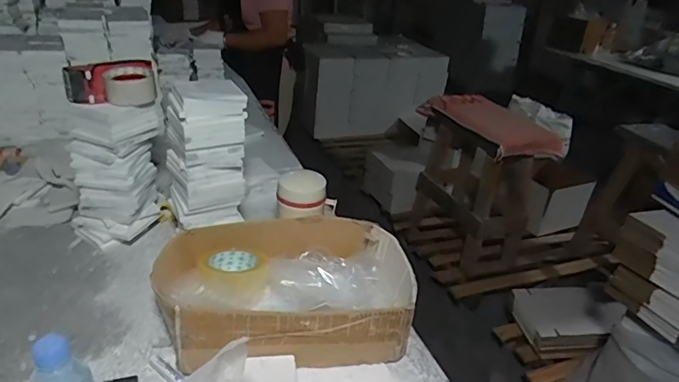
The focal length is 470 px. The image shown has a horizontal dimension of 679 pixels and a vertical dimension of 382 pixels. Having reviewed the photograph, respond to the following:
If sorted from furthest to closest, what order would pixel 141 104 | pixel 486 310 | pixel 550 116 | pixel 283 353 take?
pixel 550 116, pixel 486 310, pixel 141 104, pixel 283 353

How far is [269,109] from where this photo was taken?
200.6cm

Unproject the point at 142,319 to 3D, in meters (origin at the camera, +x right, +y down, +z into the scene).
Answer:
(-0.304, 0.198, 0.733)

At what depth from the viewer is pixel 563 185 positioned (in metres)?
2.202

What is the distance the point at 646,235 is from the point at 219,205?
102.3 centimetres

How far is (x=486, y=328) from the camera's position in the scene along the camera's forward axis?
72.77 inches

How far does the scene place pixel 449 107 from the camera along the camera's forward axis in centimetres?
196.4

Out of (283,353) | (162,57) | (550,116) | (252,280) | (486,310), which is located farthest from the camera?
(550,116)

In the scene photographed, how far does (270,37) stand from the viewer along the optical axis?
6.108ft

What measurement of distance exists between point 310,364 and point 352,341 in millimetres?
67

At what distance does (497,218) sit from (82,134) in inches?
69.40

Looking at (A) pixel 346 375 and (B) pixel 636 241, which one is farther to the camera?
(B) pixel 636 241

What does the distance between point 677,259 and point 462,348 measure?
0.954 m

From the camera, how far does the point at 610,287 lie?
1258mm

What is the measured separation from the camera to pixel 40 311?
0.731 m

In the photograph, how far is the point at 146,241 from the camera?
940 mm

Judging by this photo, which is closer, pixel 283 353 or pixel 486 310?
pixel 283 353

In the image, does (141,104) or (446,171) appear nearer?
(141,104)

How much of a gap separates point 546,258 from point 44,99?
7.042 feet

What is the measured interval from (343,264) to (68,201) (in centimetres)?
60.9

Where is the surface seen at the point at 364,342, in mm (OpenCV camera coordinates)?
(35, 211, 661)

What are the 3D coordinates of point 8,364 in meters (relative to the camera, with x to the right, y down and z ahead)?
(-0.450, 0.236, 0.644)

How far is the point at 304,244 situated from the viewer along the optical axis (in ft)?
2.751
